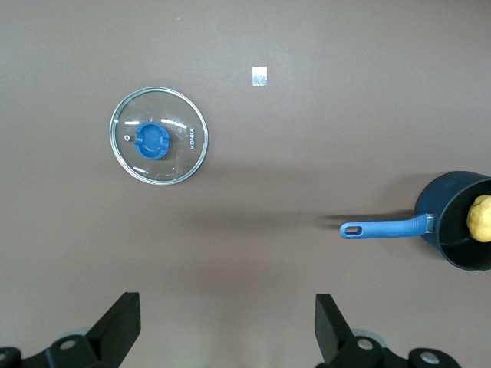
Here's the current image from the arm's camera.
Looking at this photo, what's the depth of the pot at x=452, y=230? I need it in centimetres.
56.4 centimetres
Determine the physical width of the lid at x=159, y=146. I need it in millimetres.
169 millimetres
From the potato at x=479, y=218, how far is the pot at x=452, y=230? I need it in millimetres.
56 millimetres
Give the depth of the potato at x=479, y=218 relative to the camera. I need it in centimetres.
51.8 centimetres
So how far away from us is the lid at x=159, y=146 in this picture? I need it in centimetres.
48.9 centimetres
